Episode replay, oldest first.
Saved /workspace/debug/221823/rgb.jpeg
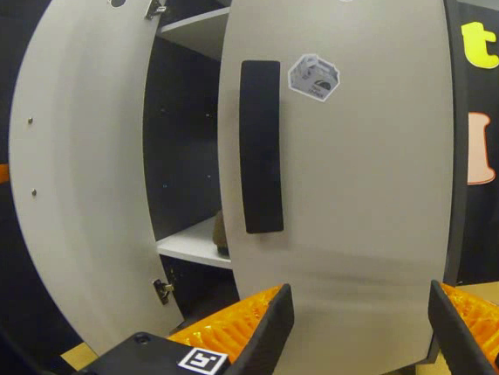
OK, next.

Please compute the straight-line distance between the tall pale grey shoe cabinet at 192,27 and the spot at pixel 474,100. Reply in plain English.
Straight-line distance, the tall pale grey shoe cabinet at 192,27 to the spot at pixel 474,100: 1.003 m.

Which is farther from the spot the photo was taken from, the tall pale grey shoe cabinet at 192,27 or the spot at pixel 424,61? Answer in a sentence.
For the tall pale grey shoe cabinet at 192,27 versus the spot at pixel 424,61, the deeper object is the tall pale grey shoe cabinet at 192,27.

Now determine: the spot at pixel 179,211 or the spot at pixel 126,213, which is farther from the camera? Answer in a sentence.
From the camera's viewpoint, the farther of the spot at pixel 179,211 and the spot at pixel 126,213 is the spot at pixel 179,211.

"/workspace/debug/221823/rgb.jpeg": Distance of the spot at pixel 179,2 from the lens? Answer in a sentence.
The distance between the lens and the spot at pixel 179,2 is 0.461 m.

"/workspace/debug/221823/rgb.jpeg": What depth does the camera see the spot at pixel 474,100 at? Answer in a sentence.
The z-distance from the camera to the spot at pixel 474,100 is 0.742 m.

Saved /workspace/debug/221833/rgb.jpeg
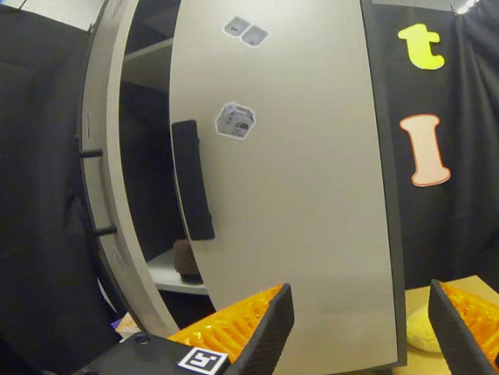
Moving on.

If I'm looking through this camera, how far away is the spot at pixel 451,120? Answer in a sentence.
The distance between the lens and the spot at pixel 451,120 is 0.861 m.

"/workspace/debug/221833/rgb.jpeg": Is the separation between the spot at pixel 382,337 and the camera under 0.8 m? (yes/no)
Yes

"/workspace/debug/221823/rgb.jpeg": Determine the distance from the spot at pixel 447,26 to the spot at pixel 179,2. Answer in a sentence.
A string stretched from the spot at pixel 447,26 to the spot at pixel 179,2 would measure 0.520 m.

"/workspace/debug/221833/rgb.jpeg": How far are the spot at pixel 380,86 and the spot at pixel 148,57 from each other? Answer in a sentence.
The spot at pixel 380,86 and the spot at pixel 148,57 sit about 0.434 m from each other.

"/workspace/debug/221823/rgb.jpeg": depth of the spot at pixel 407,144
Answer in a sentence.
From the look of it, the spot at pixel 407,144 is 0.244 m from the camera.

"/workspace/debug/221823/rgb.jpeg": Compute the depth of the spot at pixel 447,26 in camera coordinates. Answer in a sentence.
Relative to the camera, the spot at pixel 447,26 sits at a depth of 0.211 m.

